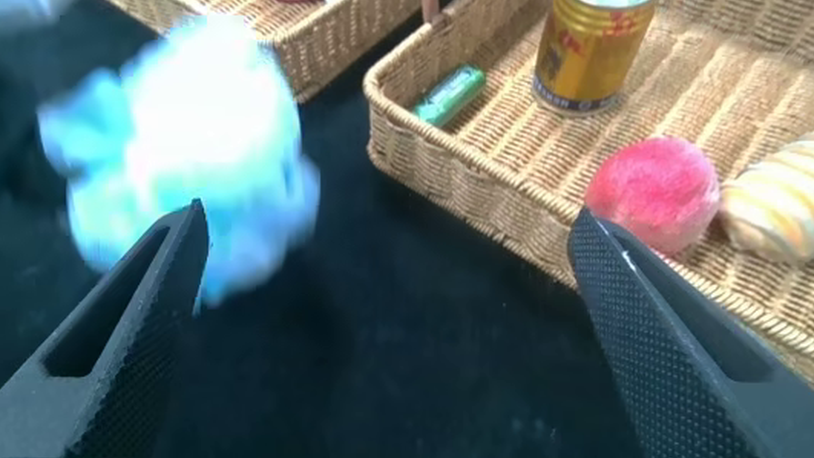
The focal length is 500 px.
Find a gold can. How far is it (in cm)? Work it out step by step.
Position in the image: (601, 14)
Endpoints: (548, 19), (638, 49)
Size in pixels = √((638 - 548)² + (49 - 19)²) = 95 px
Actual size ≈ 6.3 cm
Depth = focal length × actual size / size in pixels = 500 × 6.3 / 95 = 33.2 cm
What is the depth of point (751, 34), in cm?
41.3
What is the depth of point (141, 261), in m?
0.102
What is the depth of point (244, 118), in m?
0.215
